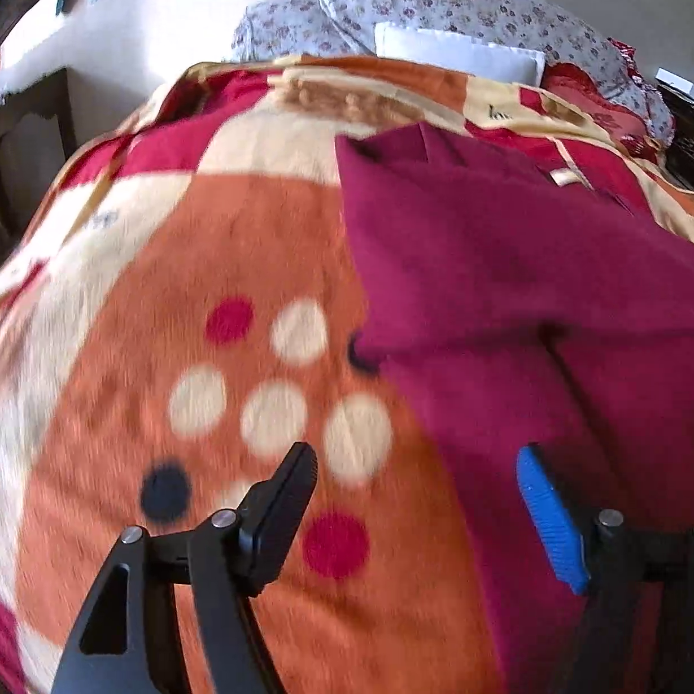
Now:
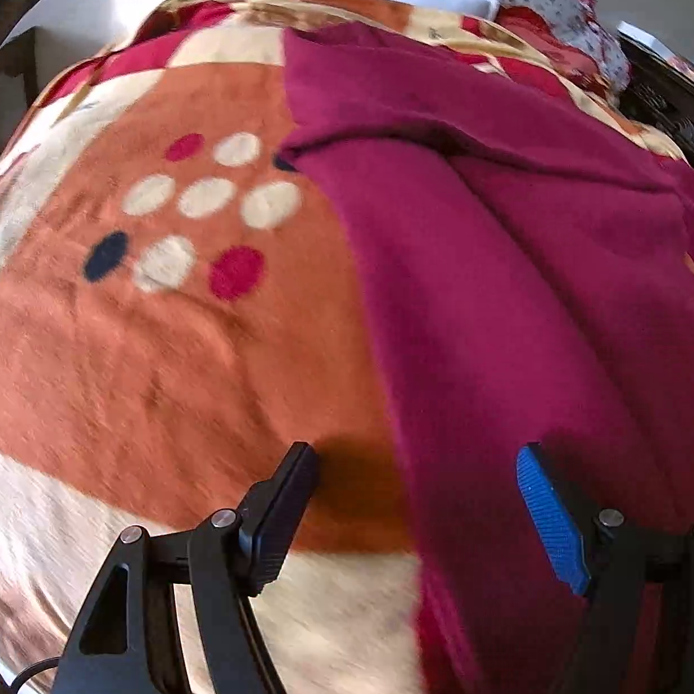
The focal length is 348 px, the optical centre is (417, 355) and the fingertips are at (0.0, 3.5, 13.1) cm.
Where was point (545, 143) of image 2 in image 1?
[641, 296]
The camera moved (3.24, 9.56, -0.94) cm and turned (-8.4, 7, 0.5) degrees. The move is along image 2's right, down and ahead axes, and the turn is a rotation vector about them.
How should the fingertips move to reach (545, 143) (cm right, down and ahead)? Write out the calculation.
Match in image 1: (641, 296)
Lens distortion: too large to triangulate
Depth ~ 22.1 cm
Right of the camera ~ 10.0 cm
Down from the camera ~ -16.5 cm
Offset = (right, down, depth) - fingertips = (10.0, -16.5, 22.1) - (0.0, 3.5, 13.1) = (10.0, -20.0, 9.0) cm
Between the fingers? no
